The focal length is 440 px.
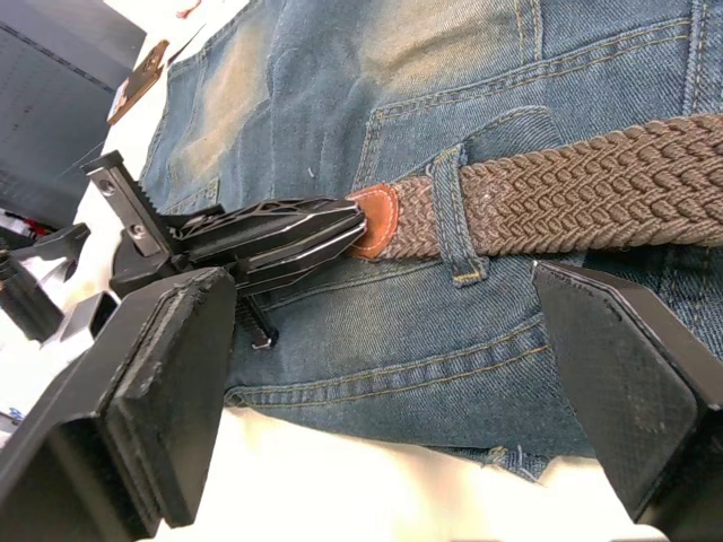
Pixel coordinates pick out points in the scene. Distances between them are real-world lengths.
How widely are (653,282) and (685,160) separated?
0.03 metres

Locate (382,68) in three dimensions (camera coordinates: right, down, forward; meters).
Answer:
(0.013, -0.109, 0.249)

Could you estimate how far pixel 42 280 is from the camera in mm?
192

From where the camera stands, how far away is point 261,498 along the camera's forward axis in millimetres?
207

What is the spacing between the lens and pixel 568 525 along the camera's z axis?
118 mm

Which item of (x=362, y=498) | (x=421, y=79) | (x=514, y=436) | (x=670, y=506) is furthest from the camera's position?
(x=421, y=79)

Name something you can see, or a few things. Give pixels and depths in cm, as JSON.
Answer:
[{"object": "braided belt", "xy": [586, 181], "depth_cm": 12.7}]

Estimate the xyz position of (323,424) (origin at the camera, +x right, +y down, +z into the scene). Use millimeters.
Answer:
(-15, 69, 187)

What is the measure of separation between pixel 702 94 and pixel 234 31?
450 mm

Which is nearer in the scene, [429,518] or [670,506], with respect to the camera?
[670,506]

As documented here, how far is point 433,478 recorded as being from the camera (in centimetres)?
15.1

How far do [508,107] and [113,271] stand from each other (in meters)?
0.18

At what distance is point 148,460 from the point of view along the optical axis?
0.06m

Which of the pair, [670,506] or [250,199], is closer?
[670,506]

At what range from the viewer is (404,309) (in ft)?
0.55

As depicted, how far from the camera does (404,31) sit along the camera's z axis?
0.25 m

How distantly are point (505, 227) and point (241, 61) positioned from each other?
362mm

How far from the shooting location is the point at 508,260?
144 millimetres
